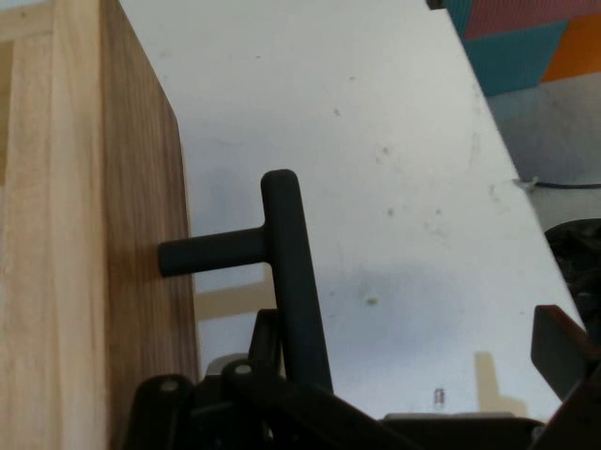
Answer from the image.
1. What distance separates pixel x=245, y=182 from the camera? Use millimeters. Return JSON.
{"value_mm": 295}
2. Find the depth of pixel x=394, y=405. Use millimeters. Return JSON.
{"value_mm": 245}
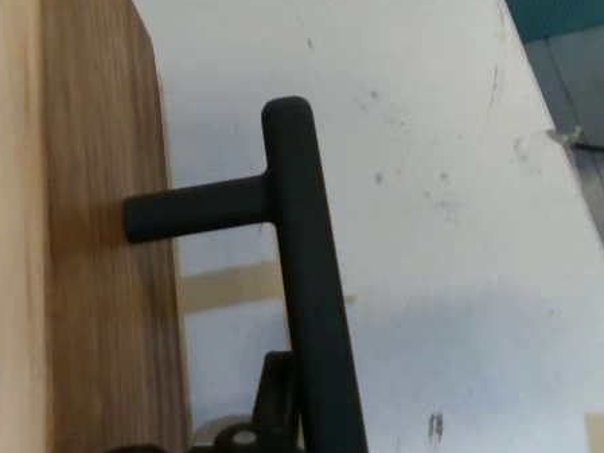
3. What distance separates the handle bar at x=306, y=299 from the camera? Use millimeters. Return JSON.
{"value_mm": 183}
4. Find the depth of pixel x=341, y=327. Use millimeters. Return JSON.
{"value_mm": 180}
